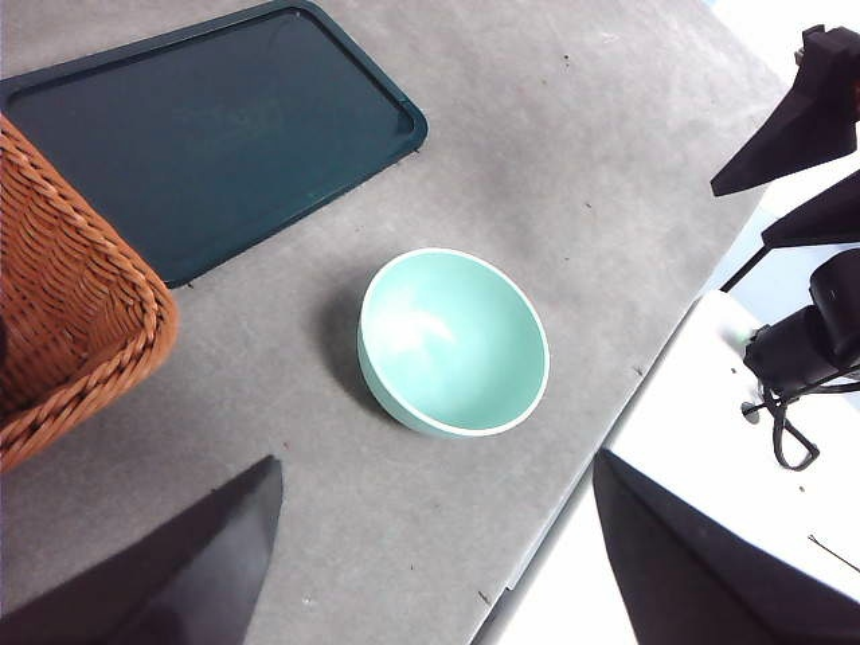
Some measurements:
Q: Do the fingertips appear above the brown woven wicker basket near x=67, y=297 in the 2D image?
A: No
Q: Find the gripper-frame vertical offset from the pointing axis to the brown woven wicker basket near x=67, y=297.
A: Down 0.024 m
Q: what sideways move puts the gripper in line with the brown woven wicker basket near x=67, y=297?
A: Left 0.186 m
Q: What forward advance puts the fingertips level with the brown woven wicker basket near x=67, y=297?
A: 0.185 m
